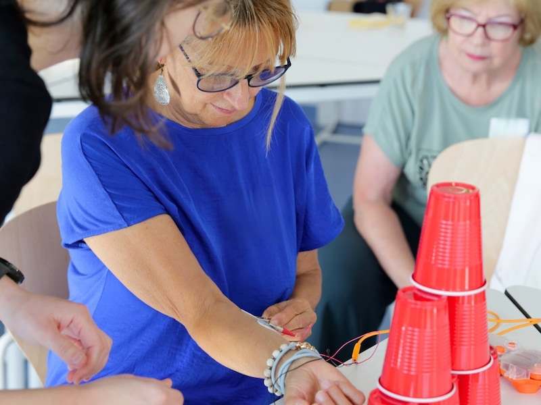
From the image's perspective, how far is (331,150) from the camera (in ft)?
14.8

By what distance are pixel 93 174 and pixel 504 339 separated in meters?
0.74

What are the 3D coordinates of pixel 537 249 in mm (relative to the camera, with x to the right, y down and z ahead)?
(675, 119, 1690)

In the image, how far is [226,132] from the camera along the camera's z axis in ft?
4.30

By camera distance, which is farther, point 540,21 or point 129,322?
point 540,21

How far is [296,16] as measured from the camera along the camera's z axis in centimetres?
123

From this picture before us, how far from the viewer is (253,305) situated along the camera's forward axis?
1.37 meters

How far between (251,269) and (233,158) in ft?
0.74

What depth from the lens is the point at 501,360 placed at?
1050 millimetres

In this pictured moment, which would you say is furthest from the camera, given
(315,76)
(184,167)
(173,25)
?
(315,76)

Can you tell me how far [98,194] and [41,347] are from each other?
0.51 metres

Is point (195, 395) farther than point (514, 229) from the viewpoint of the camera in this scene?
No

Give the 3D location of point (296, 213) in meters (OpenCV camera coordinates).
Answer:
(0.06, 0.02, 1.48)

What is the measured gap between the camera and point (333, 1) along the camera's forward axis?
529 centimetres

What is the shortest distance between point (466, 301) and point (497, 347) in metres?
0.28

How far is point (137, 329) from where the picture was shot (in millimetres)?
1257

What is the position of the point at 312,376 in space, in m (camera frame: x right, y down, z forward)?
(0.06, 0.25, 0.98)

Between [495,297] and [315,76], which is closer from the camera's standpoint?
[495,297]

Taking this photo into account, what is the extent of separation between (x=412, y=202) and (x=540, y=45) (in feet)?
1.99

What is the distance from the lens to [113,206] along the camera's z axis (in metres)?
1.12

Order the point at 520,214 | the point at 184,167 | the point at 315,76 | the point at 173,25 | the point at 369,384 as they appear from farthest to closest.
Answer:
the point at 315,76, the point at 520,214, the point at 184,167, the point at 369,384, the point at 173,25

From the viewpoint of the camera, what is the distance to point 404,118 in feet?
6.63

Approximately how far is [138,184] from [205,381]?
418mm
